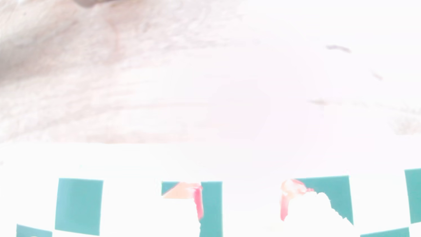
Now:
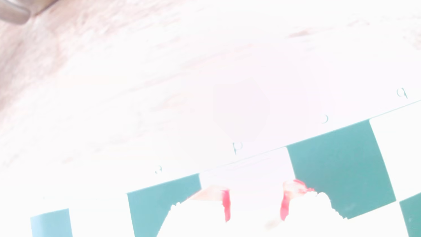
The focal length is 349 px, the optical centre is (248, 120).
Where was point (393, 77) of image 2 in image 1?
[373, 150]
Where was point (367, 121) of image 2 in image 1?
[347, 176]
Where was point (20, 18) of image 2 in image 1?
[84, 0]
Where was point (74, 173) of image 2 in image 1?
[115, 154]
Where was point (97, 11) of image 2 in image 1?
[159, 26]
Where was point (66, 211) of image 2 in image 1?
[100, 182]
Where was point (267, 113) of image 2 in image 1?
[281, 152]
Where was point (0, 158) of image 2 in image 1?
[35, 118]
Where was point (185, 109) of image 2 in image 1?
[222, 132]
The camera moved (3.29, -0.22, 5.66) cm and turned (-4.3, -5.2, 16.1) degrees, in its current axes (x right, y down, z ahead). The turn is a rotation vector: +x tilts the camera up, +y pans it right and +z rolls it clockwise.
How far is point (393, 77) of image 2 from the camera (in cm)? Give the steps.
Match in image 1: (373, 150)
Lens distortion: too large to triangulate
Depth by eye ≈ 14.5 cm
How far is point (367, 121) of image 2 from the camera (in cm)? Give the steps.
Match in image 1: (347, 176)
Lens distortion: too large to triangulate
Depth by eye ≈ 14.0 cm
